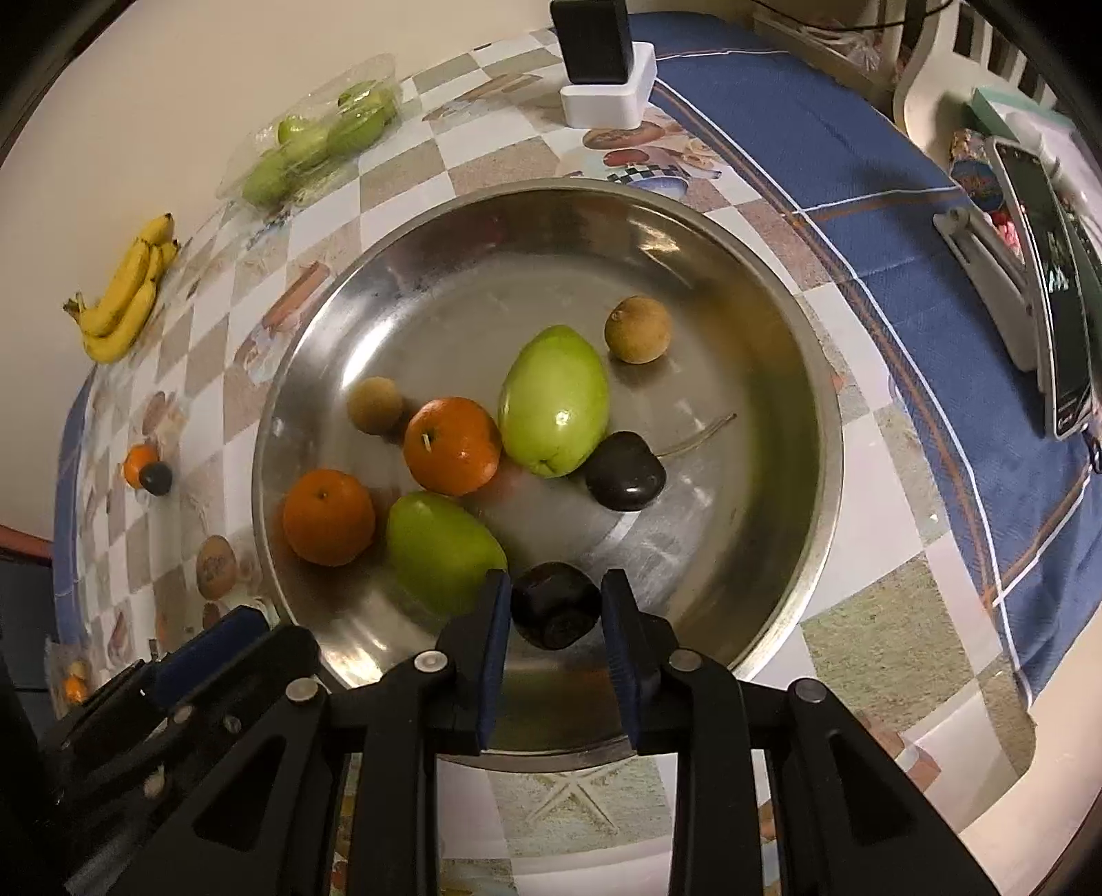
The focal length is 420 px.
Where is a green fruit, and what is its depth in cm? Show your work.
Location: (552, 406)
Opposite edges: (519, 463), (590, 346)
Span in pixels = √((590 − 519)² + (463 − 346)²) = 137 px
Physical span ≈ 4.5 cm
Distance from the camera = focal length × physical span / span in pixels = 420 × 4.5 / 137 = 13.8 cm
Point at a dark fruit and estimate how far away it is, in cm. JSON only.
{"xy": [556, 602], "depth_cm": 11.6}
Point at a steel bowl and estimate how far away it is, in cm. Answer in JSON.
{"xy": [441, 303], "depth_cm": 18.9}
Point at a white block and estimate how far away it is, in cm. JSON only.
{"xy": [579, 110], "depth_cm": 19.3}
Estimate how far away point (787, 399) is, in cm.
12.7
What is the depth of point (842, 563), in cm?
12.8
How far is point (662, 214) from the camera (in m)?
0.143
